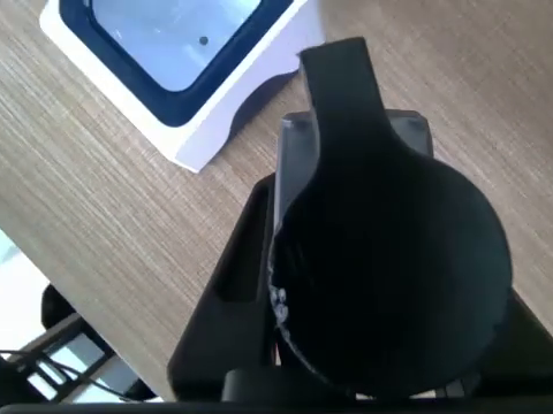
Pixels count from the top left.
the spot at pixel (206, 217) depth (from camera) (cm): 22.7
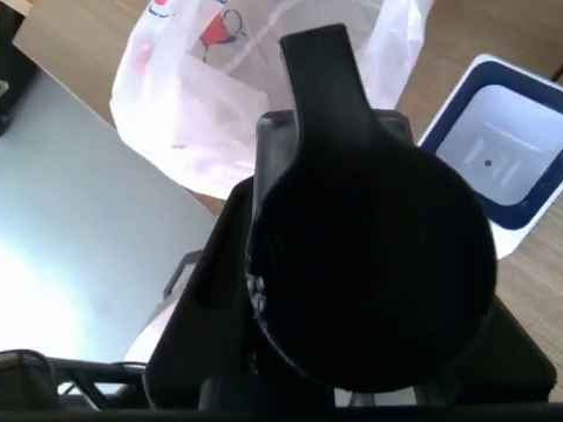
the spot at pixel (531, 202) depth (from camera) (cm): 23.9
